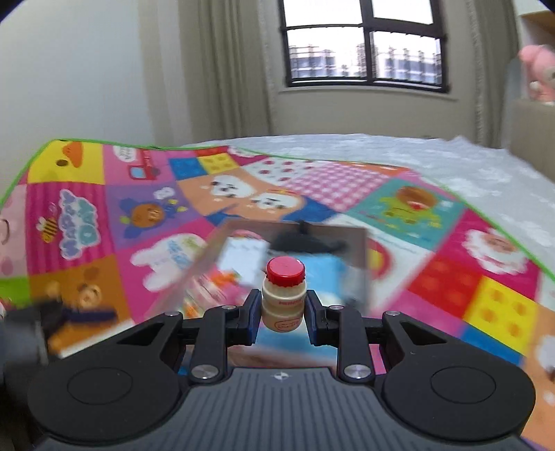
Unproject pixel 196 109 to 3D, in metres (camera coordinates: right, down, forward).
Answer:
(-0.643, -0.964, 1.728)

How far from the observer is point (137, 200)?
0.530 metres

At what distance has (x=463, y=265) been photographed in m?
0.303

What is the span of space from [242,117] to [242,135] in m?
0.147

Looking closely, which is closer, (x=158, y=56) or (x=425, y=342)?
(x=425, y=342)

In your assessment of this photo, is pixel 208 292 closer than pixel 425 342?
No

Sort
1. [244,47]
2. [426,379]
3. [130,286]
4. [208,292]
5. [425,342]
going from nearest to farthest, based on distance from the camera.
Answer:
[426,379] < [425,342] < [208,292] < [130,286] < [244,47]

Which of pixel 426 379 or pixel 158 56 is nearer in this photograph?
pixel 426 379

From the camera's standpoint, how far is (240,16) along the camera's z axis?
141.6cm

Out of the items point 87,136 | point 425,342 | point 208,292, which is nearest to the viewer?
point 425,342

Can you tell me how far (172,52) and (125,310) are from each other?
1556 mm

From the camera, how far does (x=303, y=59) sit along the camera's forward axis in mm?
1688

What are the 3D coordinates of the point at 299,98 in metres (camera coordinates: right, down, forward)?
(0.150, -1.076, 1.816)

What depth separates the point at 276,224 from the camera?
0.330 metres

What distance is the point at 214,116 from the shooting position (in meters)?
1.888

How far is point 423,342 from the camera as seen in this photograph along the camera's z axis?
0.237 feet

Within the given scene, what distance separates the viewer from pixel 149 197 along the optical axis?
0.552m

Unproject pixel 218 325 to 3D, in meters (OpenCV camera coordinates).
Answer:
(-0.020, 0.029, 0.080)

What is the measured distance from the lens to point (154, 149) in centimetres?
64.1

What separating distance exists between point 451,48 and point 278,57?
142.5 cm

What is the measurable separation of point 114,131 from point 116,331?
1.161 meters

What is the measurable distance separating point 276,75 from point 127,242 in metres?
1.857

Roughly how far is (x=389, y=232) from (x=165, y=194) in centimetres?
49.8
